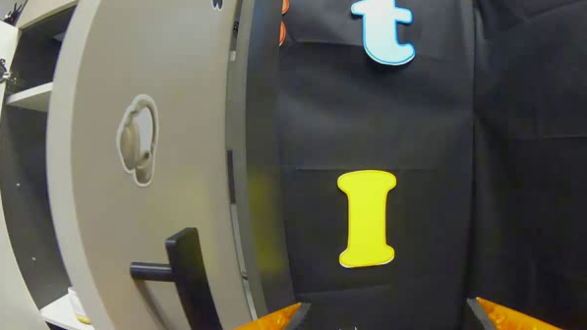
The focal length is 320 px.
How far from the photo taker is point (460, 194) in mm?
851

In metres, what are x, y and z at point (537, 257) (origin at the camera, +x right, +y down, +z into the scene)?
(0.577, 0.271, 0.563)

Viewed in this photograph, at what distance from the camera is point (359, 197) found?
823 millimetres

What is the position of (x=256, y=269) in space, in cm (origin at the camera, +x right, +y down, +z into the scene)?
(-5.0, 13.7, 35.1)

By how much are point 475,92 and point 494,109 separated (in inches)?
4.97

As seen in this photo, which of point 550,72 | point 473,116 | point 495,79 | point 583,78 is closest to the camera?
point 583,78

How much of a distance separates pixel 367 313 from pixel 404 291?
0.139 meters

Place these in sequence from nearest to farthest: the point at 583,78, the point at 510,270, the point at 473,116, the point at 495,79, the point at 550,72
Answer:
the point at 583,78
the point at 550,72
the point at 510,270
the point at 495,79
the point at 473,116

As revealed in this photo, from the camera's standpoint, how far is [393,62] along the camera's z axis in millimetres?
843

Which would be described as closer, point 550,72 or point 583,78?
point 583,78

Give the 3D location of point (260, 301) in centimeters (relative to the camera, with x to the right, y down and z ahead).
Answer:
(-5.1, 18.5, 35.1)

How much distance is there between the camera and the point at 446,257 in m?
0.843

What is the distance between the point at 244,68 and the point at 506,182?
746 millimetres

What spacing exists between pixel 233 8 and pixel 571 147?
28.05 inches

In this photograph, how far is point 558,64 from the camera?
0.510 metres

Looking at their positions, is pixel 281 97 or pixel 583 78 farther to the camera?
pixel 281 97

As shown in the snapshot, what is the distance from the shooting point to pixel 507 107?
0.704 meters

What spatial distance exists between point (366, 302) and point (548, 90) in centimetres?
82.9

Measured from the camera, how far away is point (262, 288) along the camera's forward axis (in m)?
0.352

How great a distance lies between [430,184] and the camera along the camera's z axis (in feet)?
2.768

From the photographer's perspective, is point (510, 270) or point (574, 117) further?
point (510, 270)

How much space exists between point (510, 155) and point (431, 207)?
0.956 feet

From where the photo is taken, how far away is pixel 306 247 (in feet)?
2.647
